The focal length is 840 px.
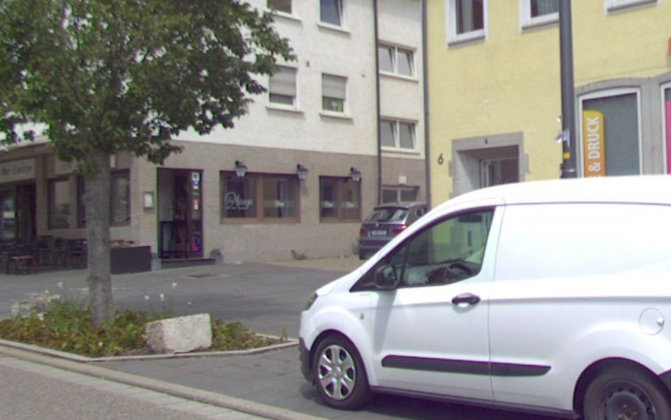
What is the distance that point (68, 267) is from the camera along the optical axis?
78.5 ft

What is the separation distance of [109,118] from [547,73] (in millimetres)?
9171

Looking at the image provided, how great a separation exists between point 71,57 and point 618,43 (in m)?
9.88

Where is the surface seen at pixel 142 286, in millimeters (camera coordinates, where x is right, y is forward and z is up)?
(-3863, 18254, -1525)

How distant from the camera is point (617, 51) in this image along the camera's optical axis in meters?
15.4

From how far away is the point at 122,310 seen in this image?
11755 millimetres

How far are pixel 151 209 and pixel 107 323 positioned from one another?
11442 mm

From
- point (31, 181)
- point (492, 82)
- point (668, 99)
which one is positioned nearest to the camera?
point (668, 99)

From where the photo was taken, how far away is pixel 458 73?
18432mm

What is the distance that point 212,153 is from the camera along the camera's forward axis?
904 inches

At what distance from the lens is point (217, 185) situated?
2301 centimetres

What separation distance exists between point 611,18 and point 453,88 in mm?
4122

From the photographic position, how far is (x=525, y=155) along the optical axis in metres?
17.1

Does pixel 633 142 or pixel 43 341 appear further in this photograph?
pixel 633 142

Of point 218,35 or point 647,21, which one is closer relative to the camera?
point 218,35

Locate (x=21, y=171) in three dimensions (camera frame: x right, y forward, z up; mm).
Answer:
(-8754, 25757, 1085)

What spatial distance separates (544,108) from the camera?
16.7 meters

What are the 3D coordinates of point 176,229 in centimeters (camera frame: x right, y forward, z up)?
(-416, 2365, -48)

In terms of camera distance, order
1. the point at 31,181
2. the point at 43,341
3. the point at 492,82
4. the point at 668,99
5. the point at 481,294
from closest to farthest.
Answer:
the point at 481,294 → the point at 43,341 → the point at 668,99 → the point at 492,82 → the point at 31,181

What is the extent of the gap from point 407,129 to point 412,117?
0.57 m

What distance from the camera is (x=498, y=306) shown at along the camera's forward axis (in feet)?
17.7

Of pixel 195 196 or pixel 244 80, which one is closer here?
pixel 244 80

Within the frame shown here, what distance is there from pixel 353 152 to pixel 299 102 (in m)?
2.49
